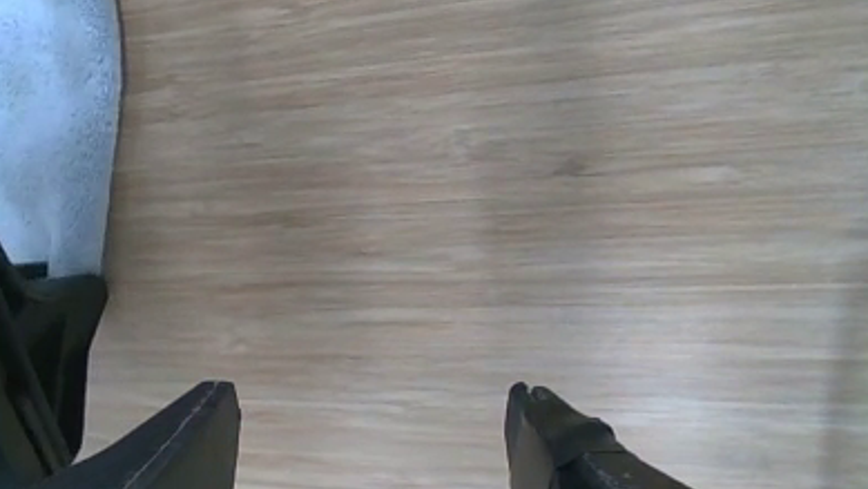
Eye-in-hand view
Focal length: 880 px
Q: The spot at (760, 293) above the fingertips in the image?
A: Yes.
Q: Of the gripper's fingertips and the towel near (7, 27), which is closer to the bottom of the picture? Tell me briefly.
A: The gripper's fingertips are closer to the bottom edge than the towel near (7, 27).
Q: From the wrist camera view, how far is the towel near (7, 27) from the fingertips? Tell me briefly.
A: 25.6 centimetres, roughly.
